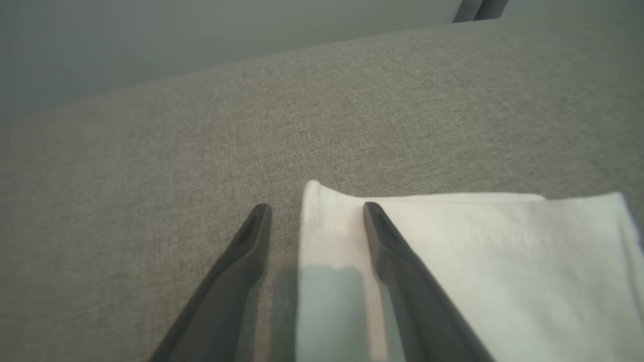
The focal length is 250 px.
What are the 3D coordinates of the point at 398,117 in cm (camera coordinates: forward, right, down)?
(12.1, 3.8, -3.7)

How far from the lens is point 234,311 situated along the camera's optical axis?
6.8 cm

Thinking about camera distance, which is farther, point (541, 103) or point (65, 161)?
point (541, 103)

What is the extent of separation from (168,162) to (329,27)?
0.38m

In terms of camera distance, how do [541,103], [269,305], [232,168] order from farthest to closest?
[541,103] → [232,168] → [269,305]

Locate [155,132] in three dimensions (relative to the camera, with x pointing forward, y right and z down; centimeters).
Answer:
(11.5, -7.9, -2.9)

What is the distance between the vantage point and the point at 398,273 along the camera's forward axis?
0.07m

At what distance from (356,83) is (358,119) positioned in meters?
0.03

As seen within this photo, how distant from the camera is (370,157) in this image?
0.363 feet

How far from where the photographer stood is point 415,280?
0.226 feet

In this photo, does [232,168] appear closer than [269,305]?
No

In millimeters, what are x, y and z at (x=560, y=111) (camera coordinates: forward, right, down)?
(128, 129, -44)

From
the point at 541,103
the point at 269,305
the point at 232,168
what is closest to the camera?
the point at 269,305

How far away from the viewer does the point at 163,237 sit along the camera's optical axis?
92 mm

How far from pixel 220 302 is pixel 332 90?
4.36 inches

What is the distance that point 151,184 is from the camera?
0.10 metres

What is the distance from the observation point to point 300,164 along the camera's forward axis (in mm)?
108

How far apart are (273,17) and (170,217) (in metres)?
0.37

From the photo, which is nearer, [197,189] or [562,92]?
[197,189]

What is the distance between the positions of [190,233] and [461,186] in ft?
0.37

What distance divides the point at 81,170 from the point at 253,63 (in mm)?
100

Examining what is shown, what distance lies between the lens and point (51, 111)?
4.84 inches

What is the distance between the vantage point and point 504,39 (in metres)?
0.16
